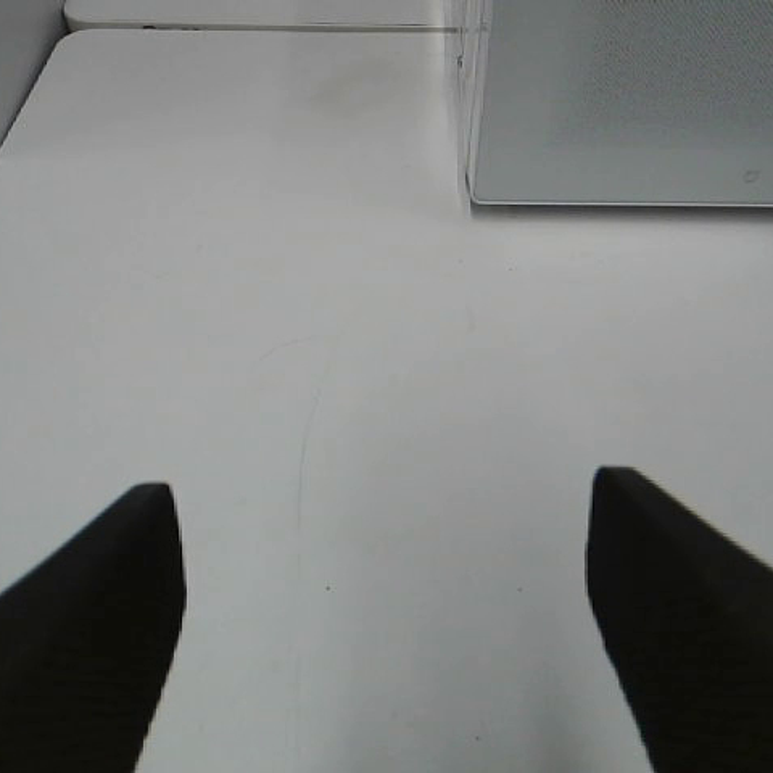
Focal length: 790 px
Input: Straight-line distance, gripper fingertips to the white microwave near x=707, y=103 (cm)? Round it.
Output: 42 cm
